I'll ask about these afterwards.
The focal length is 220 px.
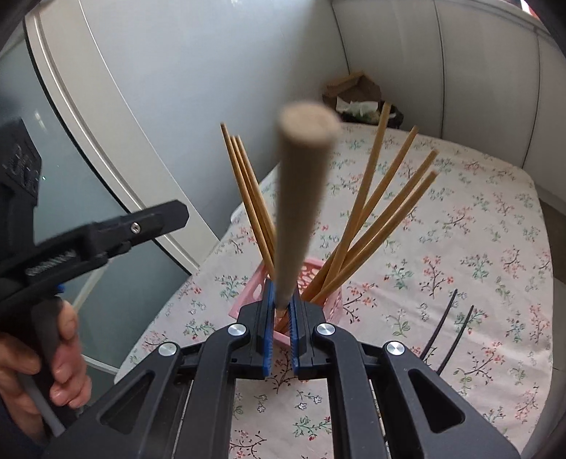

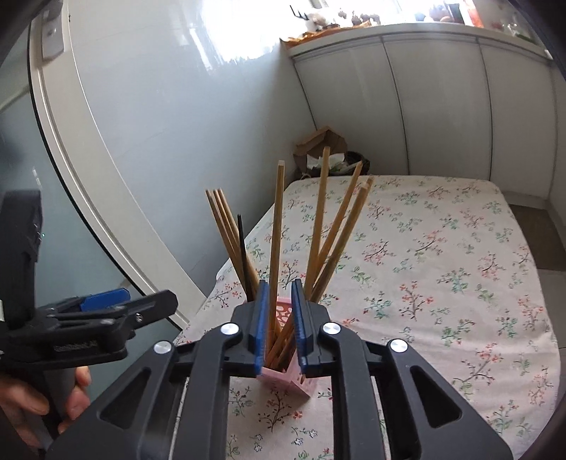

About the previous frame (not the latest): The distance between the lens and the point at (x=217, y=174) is 49.1 cm.
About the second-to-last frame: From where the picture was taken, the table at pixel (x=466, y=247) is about 24.1 cm away.
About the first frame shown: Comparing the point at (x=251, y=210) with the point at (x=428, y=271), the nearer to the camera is the point at (x=251, y=210).
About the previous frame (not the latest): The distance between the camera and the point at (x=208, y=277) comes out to 33.2 cm.
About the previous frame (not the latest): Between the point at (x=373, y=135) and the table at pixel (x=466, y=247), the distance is 33.8 cm.
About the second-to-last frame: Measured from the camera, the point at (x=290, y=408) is 18.8 cm away.
